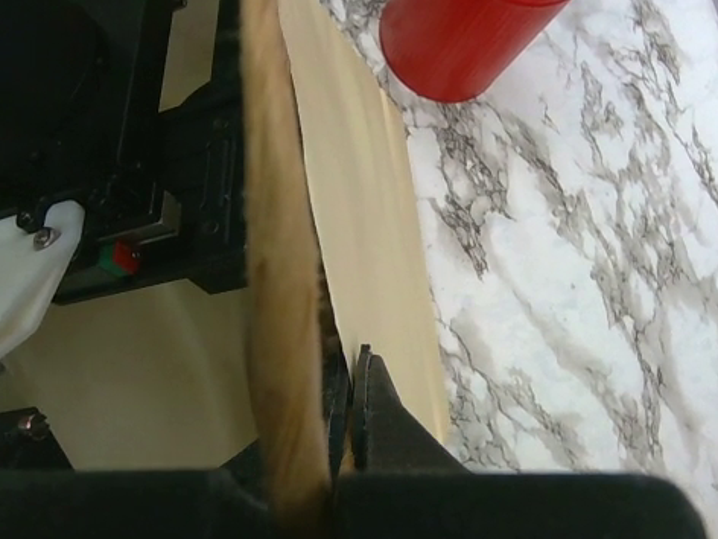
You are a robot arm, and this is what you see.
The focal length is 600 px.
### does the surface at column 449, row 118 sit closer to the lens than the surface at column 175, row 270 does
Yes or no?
No.

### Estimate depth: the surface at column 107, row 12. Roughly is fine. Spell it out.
Sixteen centimetres.

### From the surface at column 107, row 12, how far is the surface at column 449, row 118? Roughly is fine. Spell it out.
Thirty-five centimetres.

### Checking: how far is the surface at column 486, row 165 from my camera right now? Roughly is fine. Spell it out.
Forty-eight centimetres.

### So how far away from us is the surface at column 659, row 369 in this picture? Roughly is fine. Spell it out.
Forty-nine centimetres.

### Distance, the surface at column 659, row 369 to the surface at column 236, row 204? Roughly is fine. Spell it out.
Forty-six centimetres.

